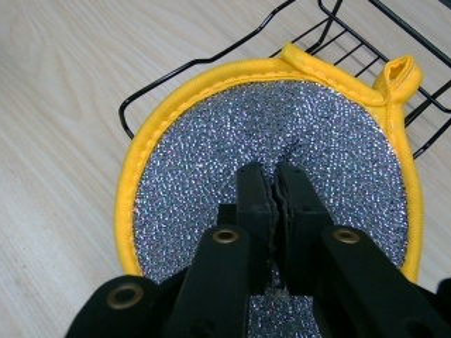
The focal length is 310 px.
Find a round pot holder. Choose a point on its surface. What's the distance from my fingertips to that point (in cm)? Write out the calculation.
Where the fingertips would meet: at (264, 192), depth ≈ 11.2 cm
Round pot holder: at (268, 110), depth ≈ 11.8 cm
Forward = object depth - fingertip depth = 11.8 - 11.2 = 0.6 cm
Right of the fingertips ≈ 0.2 cm
Down from the fingertips ≈ -3.1 cm
Total distance = √(forward² + right² + down²) = √(0.6² + 0.2² + (-3.1)²) = 3.2 cm
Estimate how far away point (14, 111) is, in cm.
23.3
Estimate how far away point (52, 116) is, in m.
0.23
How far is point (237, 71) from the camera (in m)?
0.12
